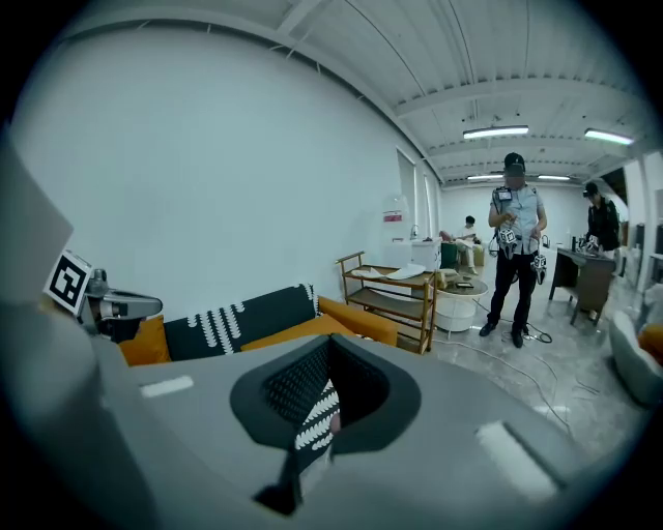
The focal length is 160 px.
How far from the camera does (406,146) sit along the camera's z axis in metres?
2.37

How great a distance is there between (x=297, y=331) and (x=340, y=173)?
4.181 ft

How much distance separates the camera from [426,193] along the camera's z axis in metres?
3.38

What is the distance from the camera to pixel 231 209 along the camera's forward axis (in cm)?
74.7

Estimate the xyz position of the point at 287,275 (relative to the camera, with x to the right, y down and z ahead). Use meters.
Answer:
(-0.304, 0.111, 1.015)

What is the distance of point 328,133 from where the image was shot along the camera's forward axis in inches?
45.63

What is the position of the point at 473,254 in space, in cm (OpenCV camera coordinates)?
(297.9, -10.6, 266.8)

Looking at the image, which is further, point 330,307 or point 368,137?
point 368,137

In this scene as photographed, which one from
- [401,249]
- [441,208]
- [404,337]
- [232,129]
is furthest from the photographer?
[441,208]

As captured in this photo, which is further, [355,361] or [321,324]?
[321,324]

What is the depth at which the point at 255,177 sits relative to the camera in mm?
815

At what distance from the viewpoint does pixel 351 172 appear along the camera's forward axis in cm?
138.1

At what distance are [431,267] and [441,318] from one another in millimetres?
894

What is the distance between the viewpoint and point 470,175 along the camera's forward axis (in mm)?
3235

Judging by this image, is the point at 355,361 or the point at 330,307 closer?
the point at 355,361

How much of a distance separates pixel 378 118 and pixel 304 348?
2693 millimetres

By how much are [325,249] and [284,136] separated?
35.21 inches

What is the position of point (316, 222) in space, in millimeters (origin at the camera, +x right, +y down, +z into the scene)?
(-126, -278, 1151)

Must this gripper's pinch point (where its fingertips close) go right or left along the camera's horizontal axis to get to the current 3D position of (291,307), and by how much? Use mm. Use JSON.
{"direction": "left", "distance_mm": 255}

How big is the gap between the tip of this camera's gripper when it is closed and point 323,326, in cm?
74.0

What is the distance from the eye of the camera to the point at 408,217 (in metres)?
1.42

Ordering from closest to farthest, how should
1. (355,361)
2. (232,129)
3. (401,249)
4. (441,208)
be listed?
1. (355,361)
2. (232,129)
3. (401,249)
4. (441,208)

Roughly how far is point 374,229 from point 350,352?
162.6 cm

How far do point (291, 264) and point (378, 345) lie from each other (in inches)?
39.13

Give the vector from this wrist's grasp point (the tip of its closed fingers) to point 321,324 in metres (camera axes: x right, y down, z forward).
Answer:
(-0.056, 0.300, 0.700)

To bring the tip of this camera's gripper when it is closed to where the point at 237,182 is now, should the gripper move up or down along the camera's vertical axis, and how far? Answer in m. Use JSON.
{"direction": "up", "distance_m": 0.483}

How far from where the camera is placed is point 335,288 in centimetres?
132.6
